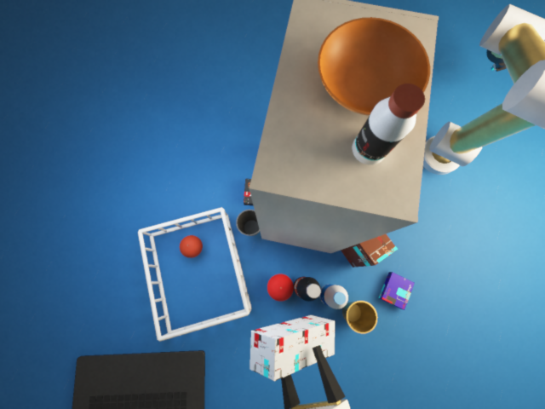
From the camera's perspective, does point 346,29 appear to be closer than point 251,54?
Yes

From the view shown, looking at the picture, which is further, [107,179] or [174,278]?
[107,179]

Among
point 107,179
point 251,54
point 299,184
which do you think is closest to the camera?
point 299,184

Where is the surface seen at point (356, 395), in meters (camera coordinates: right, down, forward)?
(0.233, 0.531, 0.839)

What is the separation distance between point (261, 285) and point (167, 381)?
0.362 meters

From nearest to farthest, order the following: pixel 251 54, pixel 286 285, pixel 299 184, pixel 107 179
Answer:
1. pixel 299 184
2. pixel 286 285
3. pixel 107 179
4. pixel 251 54

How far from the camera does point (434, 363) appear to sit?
859mm

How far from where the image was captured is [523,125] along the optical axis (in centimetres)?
61.1

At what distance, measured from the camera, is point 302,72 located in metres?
0.428

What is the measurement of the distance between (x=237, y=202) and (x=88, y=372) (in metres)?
0.631

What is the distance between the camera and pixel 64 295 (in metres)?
0.897

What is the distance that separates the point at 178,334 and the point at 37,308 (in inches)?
18.12

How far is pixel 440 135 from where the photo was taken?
0.902 meters

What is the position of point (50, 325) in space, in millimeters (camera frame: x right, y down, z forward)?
(-643, 352, 877)

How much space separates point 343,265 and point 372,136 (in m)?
0.648

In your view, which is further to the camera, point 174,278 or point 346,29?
point 174,278

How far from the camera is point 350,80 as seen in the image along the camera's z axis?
0.421 meters

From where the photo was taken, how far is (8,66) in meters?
1.070

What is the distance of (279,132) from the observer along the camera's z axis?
0.407 m

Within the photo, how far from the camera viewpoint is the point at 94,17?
3.670 ft

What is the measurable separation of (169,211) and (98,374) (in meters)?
0.488

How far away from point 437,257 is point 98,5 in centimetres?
148.2

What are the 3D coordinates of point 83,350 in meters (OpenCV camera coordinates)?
(-0.538, 0.416, 0.863)
